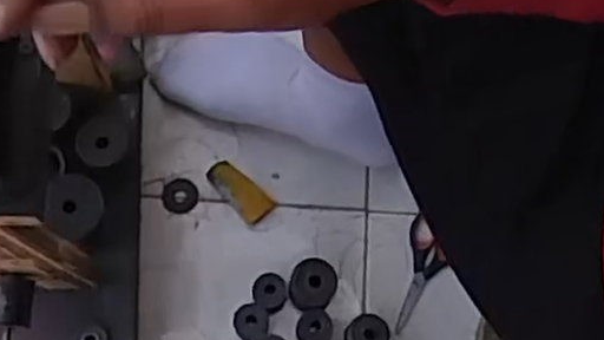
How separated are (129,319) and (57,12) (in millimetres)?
516

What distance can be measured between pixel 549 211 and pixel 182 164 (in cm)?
44.2

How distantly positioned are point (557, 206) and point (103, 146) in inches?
16.09

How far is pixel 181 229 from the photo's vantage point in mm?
862

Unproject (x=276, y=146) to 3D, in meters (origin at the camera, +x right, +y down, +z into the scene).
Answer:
(-0.026, -0.023, 0.873)

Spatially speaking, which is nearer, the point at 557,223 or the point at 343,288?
the point at 557,223

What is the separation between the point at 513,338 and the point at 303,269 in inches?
11.76

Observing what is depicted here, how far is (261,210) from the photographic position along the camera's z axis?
86.5cm

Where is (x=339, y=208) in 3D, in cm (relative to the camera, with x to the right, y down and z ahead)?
(3.7, 3.8, 87.1)

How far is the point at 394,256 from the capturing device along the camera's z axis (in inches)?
33.79

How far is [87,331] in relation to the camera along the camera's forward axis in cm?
75.3

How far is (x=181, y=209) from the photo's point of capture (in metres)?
0.865

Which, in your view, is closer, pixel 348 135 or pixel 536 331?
pixel 536 331

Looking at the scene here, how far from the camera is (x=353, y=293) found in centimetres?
85.1

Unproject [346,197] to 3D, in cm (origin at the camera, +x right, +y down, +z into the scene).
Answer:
(4.5, 2.8, 87.2)

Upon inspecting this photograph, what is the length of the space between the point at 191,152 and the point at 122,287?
0.163 m

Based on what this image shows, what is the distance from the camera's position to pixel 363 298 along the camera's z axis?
0.850 meters

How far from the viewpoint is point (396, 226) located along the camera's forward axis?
865mm

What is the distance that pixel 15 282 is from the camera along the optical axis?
2.174 ft

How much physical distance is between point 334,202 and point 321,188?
1.9 cm

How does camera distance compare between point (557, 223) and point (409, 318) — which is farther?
point (409, 318)
